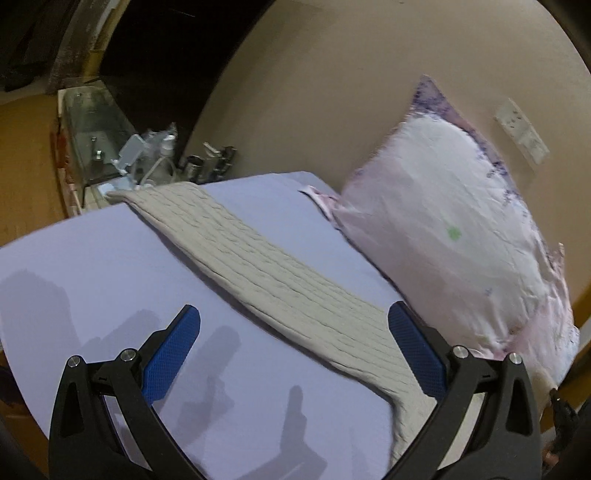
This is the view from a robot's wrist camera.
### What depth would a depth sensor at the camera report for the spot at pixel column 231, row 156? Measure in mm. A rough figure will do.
583

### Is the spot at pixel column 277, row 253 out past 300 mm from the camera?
no

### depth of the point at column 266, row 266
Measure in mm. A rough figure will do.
196

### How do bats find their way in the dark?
Many bats make high-pitched calls and listen for the echoes.

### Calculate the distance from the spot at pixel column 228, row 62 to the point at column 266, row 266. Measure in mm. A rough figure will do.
459

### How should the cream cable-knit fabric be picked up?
Pinch a fold of it gently and lift slowly so the knit doesn't snag or stretch.

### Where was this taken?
It looks like a bedroom, with the camera looking across a bed beside a plain wall.

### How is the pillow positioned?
Propped up against the wall

